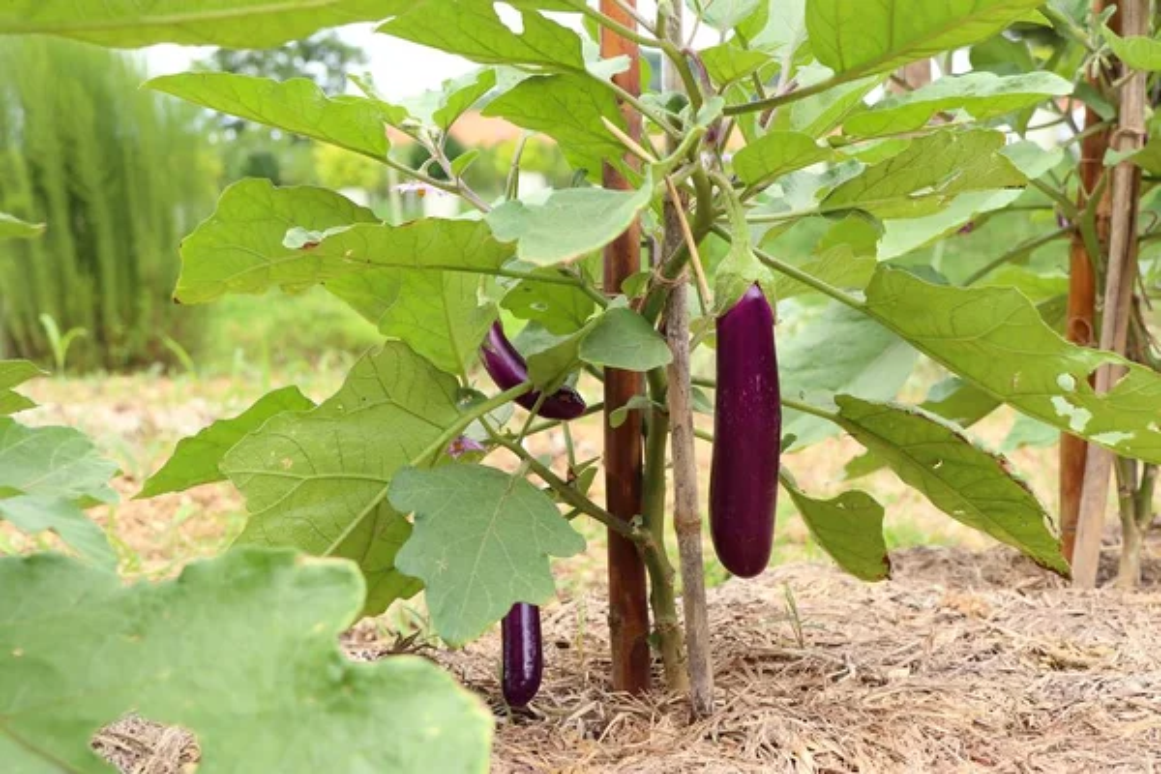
The distance between the lens and the purple eggplant at (745, 436) is 4 feet.
From where the picture was taken, the broad green leaf at (347, 467) is about 4 feet away.
